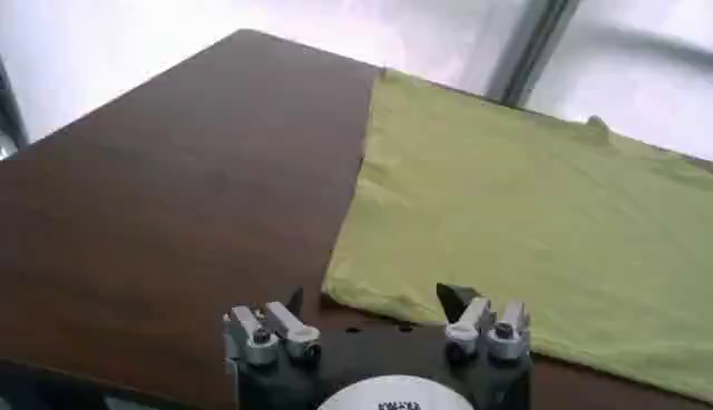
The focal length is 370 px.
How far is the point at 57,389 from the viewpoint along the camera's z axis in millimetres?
183

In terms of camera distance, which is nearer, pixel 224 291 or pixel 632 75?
pixel 224 291

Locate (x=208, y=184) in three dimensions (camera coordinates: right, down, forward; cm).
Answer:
(-12.9, -1.9, 32.6)

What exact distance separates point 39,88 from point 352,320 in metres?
1.090

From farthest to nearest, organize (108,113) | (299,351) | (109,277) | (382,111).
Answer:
1. (382,111)
2. (108,113)
3. (109,277)
4. (299,351)

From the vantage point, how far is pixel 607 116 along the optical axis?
81.5 centimetres

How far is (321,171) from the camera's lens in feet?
1.256

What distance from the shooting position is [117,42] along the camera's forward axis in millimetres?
820

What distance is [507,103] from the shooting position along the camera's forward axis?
812mm

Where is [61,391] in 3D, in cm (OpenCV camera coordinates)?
(-14.7, 9.3, 18.4)

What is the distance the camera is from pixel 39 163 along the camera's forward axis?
0.297 metres

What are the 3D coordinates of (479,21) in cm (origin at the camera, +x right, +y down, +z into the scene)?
(25.1, -36.8, 73.1)

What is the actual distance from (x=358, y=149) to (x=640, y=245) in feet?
1.076

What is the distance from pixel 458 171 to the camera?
1.435 feet

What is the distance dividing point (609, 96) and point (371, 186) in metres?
0.715

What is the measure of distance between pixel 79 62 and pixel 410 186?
904mm

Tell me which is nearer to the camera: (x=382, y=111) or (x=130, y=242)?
(x=130, y=242)

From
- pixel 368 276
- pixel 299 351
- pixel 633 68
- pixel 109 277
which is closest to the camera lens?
pixel 299 351

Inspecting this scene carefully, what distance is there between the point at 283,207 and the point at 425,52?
592mm

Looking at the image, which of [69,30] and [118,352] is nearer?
[118,352]

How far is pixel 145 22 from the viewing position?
0.787 m

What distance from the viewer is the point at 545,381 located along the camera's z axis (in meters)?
0.238

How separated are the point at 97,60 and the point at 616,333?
42.30 inches
